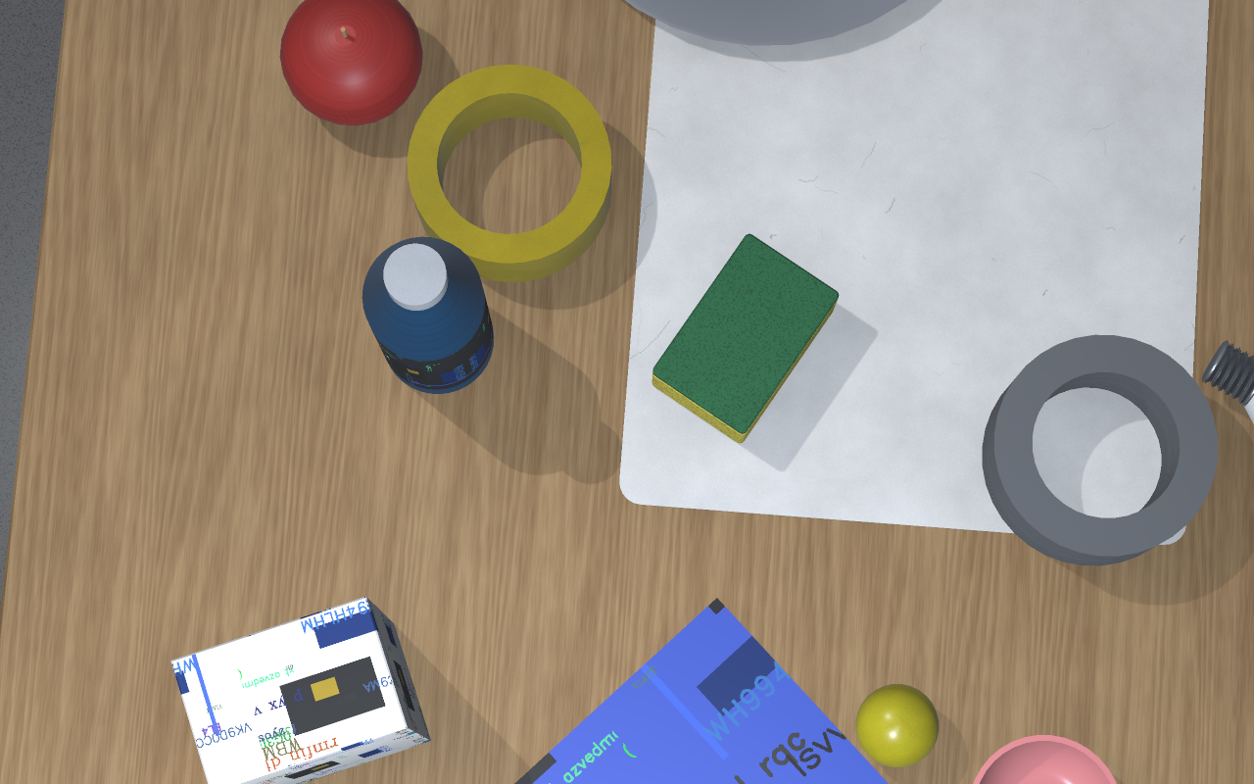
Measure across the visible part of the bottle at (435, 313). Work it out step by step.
Real span ≈ 5.7 cm
Edges: (373, 331), (485, 299)
Span in the image = sqrt((485 - 373)^2 + (331 - 299)^2) = 116 px
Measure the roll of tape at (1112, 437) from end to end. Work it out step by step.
Real span ≈ 12.1 cm
Edges: (1016, 534), (1182, 368)
Span in the image = sqrt((1182 - 1016)^2 + (534 - 368)^2) = 235 px
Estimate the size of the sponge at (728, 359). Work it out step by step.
Real span ≈ 9.5 cm
Edges: (692, 413), (795, 263)
Span in the image = sqrt((795 - 692)^2 + (413 - 263)^2) = 182 px
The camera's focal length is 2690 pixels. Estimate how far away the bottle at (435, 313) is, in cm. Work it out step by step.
Depth = focal length * real span / span in the image = 2690 * 5.7 / 116 = 132.2 cm
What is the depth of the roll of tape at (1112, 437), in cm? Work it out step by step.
Depth = focal length * real span / span in the image = 2690 * 12.1 / 235 = 138.5 cm
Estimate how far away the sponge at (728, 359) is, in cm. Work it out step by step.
Depth = focal length * real span / span in the image = 2690 * 9.5 / 182 = 140.4 cm
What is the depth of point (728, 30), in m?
1.452
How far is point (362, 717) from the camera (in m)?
1.250
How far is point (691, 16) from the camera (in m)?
1.454
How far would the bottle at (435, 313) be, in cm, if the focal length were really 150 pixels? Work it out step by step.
Depth = focal length * real span / span in the image = 150 * 5.7 / 116 = 7.4 cm
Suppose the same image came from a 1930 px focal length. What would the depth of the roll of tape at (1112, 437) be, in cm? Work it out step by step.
Depth = focal length * real span / span in the image = 1930 * 12.1 / 235 = 99.4 cm
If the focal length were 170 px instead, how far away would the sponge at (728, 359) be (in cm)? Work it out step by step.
Depth = focal length * real span / span in the image = 170 * 9.5 / 182 = 8.9 cm
